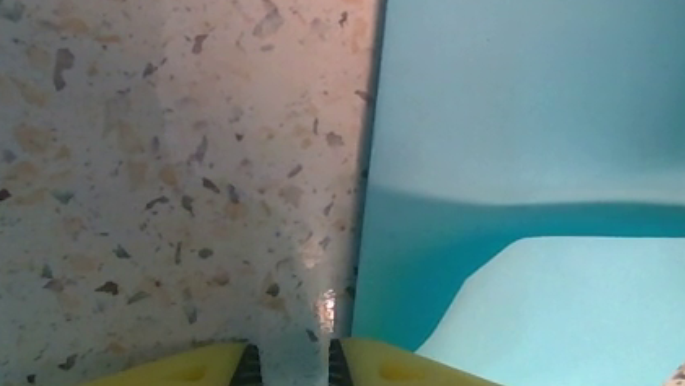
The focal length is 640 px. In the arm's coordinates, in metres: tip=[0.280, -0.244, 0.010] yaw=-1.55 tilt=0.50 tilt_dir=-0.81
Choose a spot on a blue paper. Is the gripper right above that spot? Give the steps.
Blue paper: at (586, 166)
Where the gripper would land: (286, 362)
Gap right in the image ≈ 0.057 m
Gap up in the image ≈ 0.026 m
Image right, in the arm's axes = (cos(yaw), sin(yaw)) = (cos(-1.55), sin(-1.55)) = (0.021, -1.000)
Image up, in the arm's axes = (-sin(yaw), cos(yaw)) = (1.000, 0.021)
Move = gap right × image right + gap up × image up = 0.057 × (0.021, -1.000) + 0.026 × (1.000, 0.021) = (0.027, -0.056) m
New position = tip + move = (0.280, -0.244) + (0.027, -0.056) = (0.307, -0.300) m
Distance to move = √(0.027² + (-0.056)²) = 0.062 m
Lined up (within 0.02 m)? 0.062 ≥ 0.02, so no
